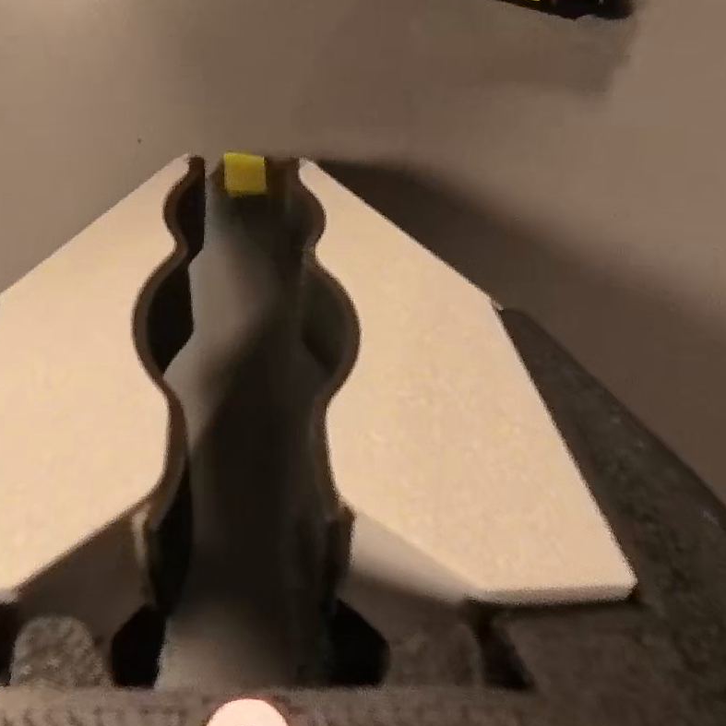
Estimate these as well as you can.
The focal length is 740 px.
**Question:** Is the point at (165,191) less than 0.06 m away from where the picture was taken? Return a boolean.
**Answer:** false

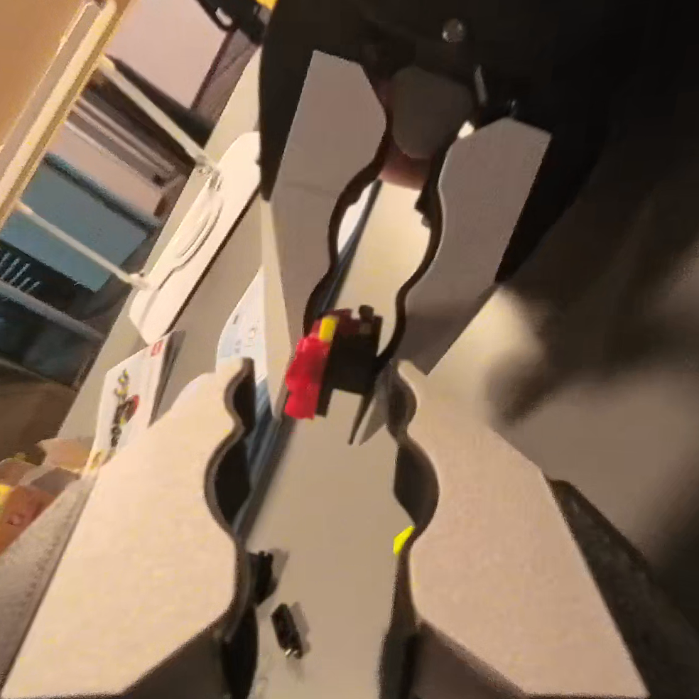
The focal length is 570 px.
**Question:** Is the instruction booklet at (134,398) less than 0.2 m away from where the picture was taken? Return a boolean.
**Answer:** false

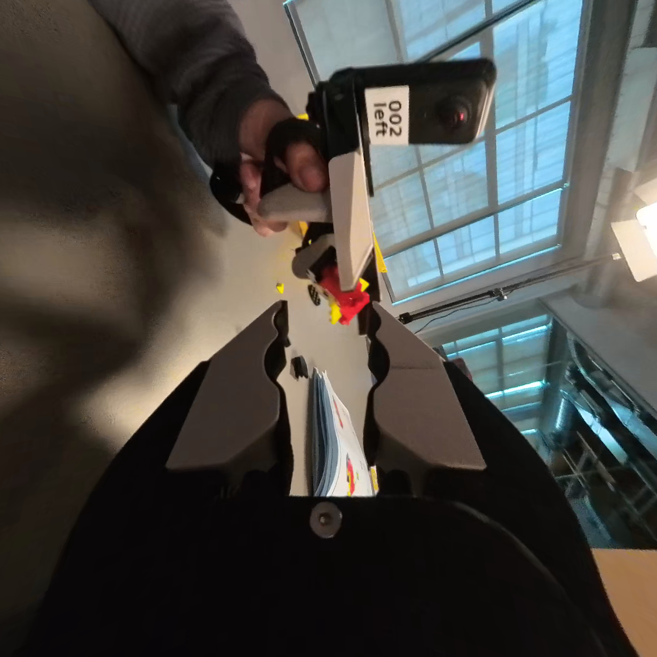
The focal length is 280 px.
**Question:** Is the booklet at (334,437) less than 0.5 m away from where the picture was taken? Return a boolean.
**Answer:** true

